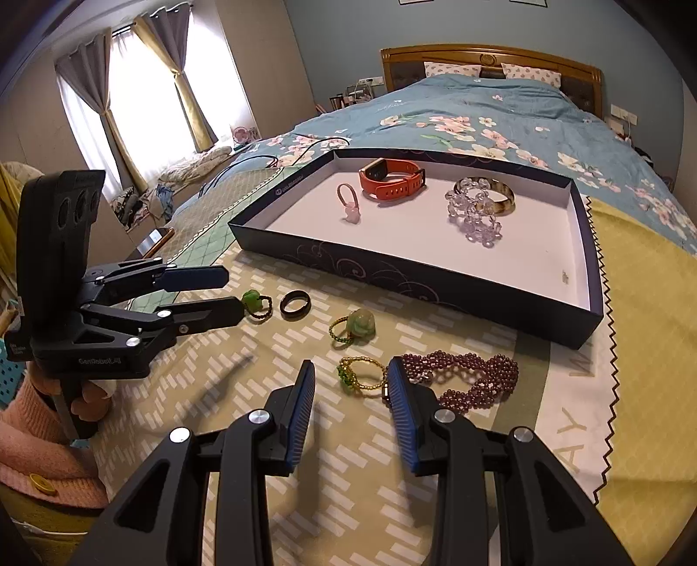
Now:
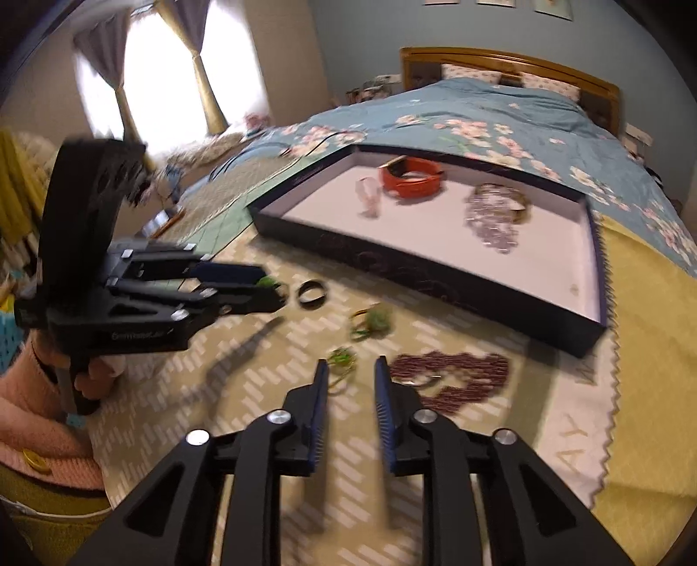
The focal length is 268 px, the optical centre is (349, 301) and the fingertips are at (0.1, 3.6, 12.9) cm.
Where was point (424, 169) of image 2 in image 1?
[404, 169]
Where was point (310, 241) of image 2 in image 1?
[292, 252]
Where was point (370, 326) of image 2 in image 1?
[351, 333]
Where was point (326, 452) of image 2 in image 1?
[314, 461]
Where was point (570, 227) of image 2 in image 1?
[558, 214]
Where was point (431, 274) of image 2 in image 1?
[411, 276]
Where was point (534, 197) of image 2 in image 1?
[518, 187]
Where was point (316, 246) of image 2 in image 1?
[298, 256]
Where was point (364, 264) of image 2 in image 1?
[344, 270]
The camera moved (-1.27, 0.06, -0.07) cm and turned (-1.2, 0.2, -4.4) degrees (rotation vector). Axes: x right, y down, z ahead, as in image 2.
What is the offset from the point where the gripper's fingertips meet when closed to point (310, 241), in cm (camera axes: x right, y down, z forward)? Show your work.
Same point in image 1: (292, 252)
Lens distortion: too large to triangulate
Estimated depth ≈ 20.7 cm
Right of the camera ≈ -3.1 cm
Down from the camera ≈ -4.8 cm
From the fingertips = (right, down, depth) − fingertips = (-3.1, -4.8, 20.7) − (0.1, 3.6, 12.9) = (-3.2, -8.4, 7.8) cm
Would the fingertips close on that exact spot? no
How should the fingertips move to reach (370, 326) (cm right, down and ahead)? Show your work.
Same point in image 1: (351, 333)
Lens distortion: small
Without the rotation = (351, 333) rotated by (1.2, -0.2, 4.4) degrees = (348, 327)
Disparity in x = 348 − 370 = -22 px
Pixels from centre = 348 − 349 = -1 px
Depth = (focal length × move right − pixels from centre × move ahead) / disparity = (268 × (-1.27) − (-1) × (-0.07)) / (-22) = (-340.36 − 0.07) / (-22) = -340.43 / (-22) = 15.5 cm
Right of the camera = (x − centre x) × depth / focal length = (370 − 349) × 15.5 / 268 = 1.2 cm
Down from the camera = (y − centre y) × depth / focal length = (326 − 301) × 15.5 / 268 = 1.4 cm
From the fingertips = (right, down, depth) − fingertips = (1.2, 1.4, 15.5) − (0.1, 3.6, 12.9) = (1.1, -2.2, 2.6) cm
Would the fingertips close on that exact spot? no
